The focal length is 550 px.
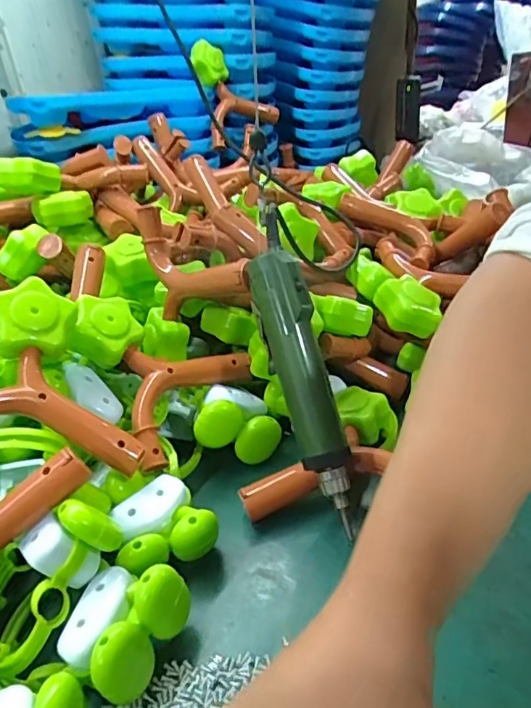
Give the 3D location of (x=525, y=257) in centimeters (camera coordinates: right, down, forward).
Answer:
(12.6, -4.7, 26.5)

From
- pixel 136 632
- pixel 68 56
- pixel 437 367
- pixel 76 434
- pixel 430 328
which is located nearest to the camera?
pixel 437 367

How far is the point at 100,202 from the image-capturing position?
69.2 centimetres

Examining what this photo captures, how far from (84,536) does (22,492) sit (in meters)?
0.052

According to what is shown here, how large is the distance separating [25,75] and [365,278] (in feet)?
2.302

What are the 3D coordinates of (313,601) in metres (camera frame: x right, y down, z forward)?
(0.037, 0.188, 0.417)

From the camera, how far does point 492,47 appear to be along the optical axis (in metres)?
1.262

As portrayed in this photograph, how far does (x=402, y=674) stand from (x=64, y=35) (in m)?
1.058

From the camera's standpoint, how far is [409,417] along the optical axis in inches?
9.59

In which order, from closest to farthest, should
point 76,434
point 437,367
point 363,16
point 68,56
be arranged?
point 437,367
point 76,434
point 363,16
point 68,56

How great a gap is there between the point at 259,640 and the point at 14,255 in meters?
0.460

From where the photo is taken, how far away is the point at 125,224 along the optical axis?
648mm

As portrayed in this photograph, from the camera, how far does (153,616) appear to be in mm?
372

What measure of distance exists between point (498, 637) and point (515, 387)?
0.234 meters

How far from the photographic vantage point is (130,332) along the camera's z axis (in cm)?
51.1

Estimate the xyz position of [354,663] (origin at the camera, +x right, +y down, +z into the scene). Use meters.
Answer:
(0.030, 0.105, 0.186)

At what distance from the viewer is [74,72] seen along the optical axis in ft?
3.159

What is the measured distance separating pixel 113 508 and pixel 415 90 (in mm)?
970

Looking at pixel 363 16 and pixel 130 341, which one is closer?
pixel 130 341

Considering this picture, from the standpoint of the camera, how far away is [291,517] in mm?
488

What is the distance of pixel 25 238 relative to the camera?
60.3 cm

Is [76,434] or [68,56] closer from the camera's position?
[76,434]

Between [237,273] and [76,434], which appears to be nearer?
[76,434]
